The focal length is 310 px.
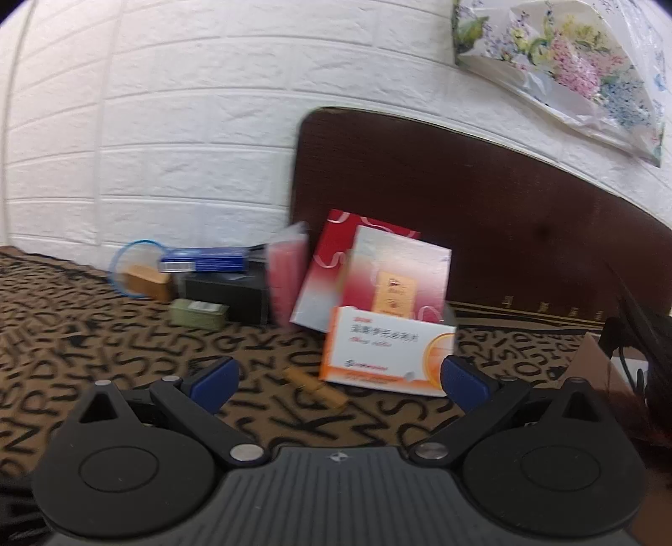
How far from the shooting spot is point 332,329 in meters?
0.253

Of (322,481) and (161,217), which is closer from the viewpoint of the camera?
(322,481)

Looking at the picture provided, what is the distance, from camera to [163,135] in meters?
0.335

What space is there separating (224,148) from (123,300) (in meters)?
0.225

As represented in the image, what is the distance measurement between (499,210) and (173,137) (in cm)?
44.2

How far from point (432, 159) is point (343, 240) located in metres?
0.150

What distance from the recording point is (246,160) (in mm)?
343

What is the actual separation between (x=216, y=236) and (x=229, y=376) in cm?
30.1

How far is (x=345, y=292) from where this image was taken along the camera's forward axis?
0.273 meters

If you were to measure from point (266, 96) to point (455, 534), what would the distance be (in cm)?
40.1

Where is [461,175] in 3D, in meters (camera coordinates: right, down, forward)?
(0.150, -0.130, 0.347)

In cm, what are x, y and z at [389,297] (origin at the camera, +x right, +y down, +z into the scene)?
(4.4, 1.5, 27.5)

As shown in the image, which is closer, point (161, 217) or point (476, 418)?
point (476, 418)

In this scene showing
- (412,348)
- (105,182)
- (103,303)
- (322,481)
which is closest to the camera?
(322,481)

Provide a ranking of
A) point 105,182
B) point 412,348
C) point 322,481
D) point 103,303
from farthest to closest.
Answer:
point 105,182 → point 103,303 → point 412,348 → point 322,481

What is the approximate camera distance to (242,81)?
0.314 metres

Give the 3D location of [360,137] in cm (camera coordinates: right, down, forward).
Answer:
(2.4, -16.3, 32.4)

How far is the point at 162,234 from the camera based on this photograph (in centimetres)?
37.1

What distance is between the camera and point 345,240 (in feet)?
1.026

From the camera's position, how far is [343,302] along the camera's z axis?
0.270m

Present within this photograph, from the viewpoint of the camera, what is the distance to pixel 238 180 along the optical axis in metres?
0.351

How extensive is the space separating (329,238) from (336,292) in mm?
57
